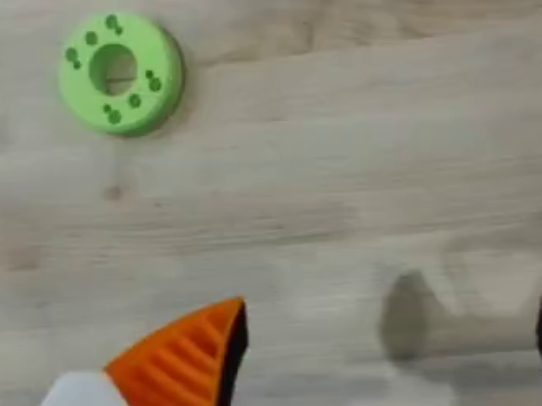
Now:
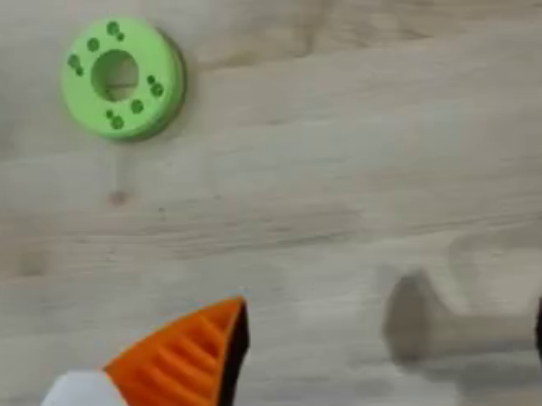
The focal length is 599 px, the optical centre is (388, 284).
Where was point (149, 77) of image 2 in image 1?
[148, 72]
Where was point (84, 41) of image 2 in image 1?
[82, 35]
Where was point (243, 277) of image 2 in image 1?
[238, 274]
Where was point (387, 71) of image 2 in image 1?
[386, 69]
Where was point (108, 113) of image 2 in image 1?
[106, 107]
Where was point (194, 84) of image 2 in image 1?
[192, 79]
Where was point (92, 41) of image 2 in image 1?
[90, 35]
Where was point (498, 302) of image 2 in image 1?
[495, 302]
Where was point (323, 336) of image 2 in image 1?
[319, 334]
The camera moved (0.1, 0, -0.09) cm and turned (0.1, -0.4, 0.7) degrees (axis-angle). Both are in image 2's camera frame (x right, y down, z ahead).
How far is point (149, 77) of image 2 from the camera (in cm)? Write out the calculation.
Match in image 1: (148, 72)
Lens distortion: small
With the camera's turn undone = (148, 72) rotated by (-0.1, 0.4, -0.7) degrees = (150, 77)
Parallax in x = 150 - 149 = 1 px, too small to triangulate
Estimated depth ≈ 43.5 cm
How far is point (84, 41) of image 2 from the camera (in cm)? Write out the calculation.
Match in image 1: (82, 35)
Lens distortion: small
With the camera's turn undone = (82, 35) rotated by (-0.1, 0.4, -0.7) degrees = (84, 41)
Parallax in x = 84 - 84 = 0 px, too small to triangulate
Estimated depth ≈ 44.0 cm
